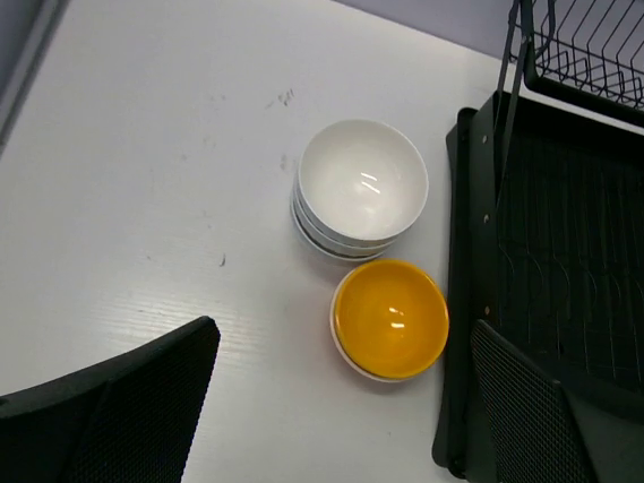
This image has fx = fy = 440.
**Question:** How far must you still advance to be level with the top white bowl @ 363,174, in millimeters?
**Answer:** 279 mm.

